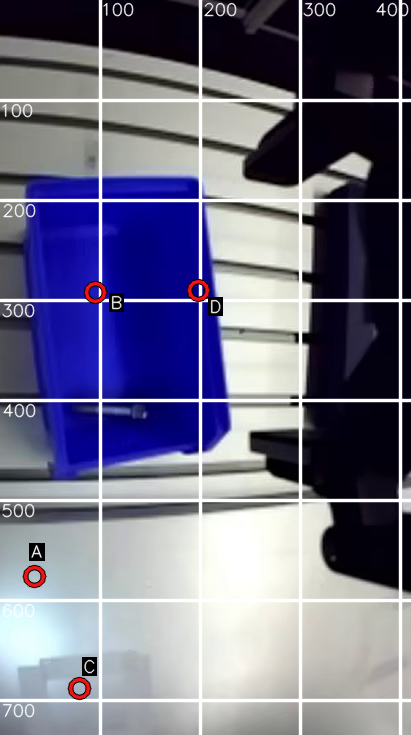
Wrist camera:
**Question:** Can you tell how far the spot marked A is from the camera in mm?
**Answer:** Approx. 307 millimetres

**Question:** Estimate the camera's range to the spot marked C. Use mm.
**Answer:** Approx. 314 millimetres

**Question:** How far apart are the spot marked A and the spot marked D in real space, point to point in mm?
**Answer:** Approx. 215 millimetres

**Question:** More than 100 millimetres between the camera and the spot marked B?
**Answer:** Yes

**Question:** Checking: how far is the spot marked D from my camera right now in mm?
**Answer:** Approx. 300 millimetres

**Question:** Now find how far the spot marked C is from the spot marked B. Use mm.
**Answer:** Approx. 287 millimetres

